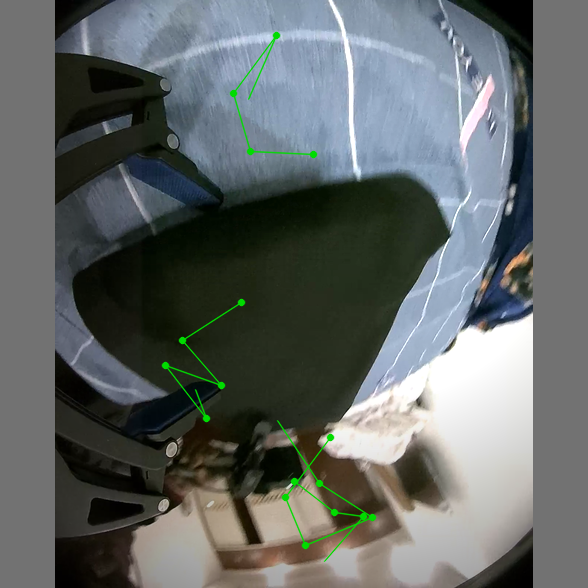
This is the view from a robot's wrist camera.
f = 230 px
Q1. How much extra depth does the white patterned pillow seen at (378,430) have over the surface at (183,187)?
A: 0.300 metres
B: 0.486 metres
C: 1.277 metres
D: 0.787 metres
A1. D

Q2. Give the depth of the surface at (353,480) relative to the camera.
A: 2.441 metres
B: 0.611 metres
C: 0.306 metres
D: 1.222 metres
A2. A

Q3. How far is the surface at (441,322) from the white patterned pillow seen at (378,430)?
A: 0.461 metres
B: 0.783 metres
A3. B

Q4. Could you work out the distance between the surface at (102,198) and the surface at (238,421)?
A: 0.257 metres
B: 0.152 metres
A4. A

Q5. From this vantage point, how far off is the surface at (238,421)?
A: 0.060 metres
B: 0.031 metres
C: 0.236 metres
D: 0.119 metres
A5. C

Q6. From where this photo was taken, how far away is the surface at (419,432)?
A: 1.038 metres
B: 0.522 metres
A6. A

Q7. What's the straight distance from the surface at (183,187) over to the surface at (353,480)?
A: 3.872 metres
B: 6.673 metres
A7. A

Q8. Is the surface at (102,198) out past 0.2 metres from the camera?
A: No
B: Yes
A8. A

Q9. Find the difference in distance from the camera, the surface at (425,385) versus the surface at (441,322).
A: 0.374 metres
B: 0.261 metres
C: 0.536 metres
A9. C

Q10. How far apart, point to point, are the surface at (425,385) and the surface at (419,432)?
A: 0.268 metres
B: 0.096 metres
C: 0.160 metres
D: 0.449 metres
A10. D

